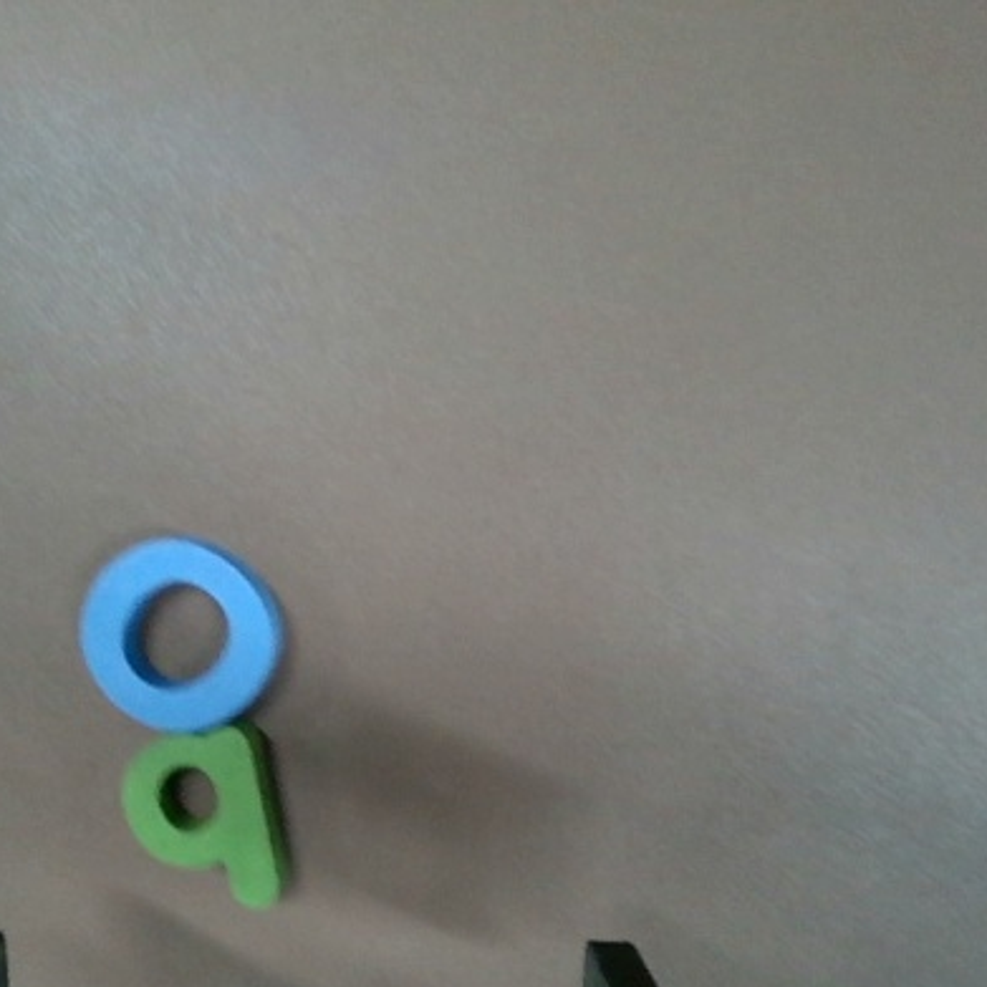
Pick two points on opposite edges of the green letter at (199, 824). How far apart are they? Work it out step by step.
Real size ~ 2.5 cm
Edge pixels: (138, 835), (280, 811)
Size in the image = sqrt((280 - 138)**2 + (835 - 811)**2) = 144 px
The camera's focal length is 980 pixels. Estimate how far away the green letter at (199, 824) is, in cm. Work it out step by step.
Depth = focal length * real size / size in the image = 980 * 2.5 / 144 = 17.0 cm
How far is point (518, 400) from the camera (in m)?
0.163
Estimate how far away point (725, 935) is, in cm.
17.3
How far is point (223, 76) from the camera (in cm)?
15.9
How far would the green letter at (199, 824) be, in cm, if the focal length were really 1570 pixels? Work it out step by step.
Depth = focal length * real size / size in the image = 1570 * 2.5 / 144 = 27.3 cm
